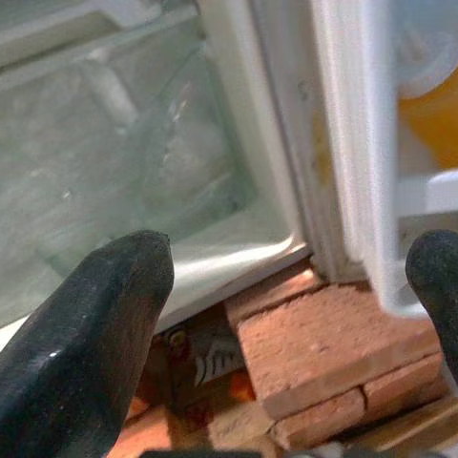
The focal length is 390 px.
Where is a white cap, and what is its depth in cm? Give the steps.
Position in the image: (431, 57)
Endpoints: (431, 34), (431, 90)
Apparent size = 90 - 34 = 56 px
True size ~ 3.3 cm
Distance from the camera = focal length * true size / apparent size = 390 * 3.3 / 56 = 23.0 cm
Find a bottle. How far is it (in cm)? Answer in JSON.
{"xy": [454, 105], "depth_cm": 22.1}
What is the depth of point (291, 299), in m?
0.439
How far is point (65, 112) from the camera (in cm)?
33.4
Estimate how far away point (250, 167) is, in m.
0.432
